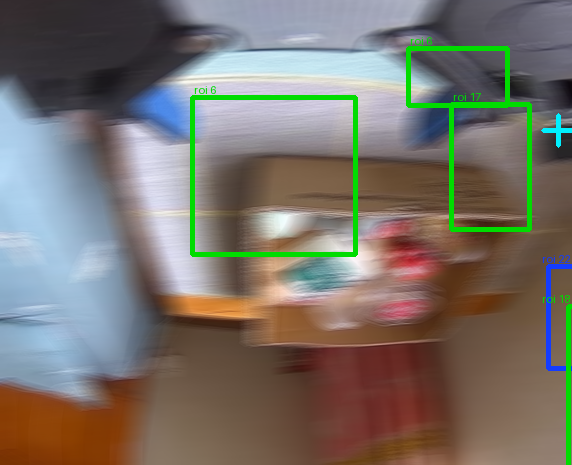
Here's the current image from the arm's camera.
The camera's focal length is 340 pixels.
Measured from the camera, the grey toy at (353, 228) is 0.28 meters away.
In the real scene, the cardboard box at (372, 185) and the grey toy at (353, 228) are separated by 0.04 meters, point to point.
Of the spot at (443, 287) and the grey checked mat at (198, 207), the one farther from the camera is the spot at (443, 287).
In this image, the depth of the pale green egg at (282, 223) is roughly 0.31 meters.
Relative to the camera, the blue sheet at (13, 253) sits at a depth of 0.61 meters.
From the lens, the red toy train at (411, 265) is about 0.36 meters away.
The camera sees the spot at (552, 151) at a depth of 0.13 meters.
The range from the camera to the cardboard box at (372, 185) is 0.29 meters.
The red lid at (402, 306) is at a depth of 0.41 meters.
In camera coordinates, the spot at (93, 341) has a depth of 0.88 meters.
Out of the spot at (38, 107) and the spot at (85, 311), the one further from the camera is the spot at (85, 311).
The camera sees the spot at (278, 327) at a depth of 0.46 meters.
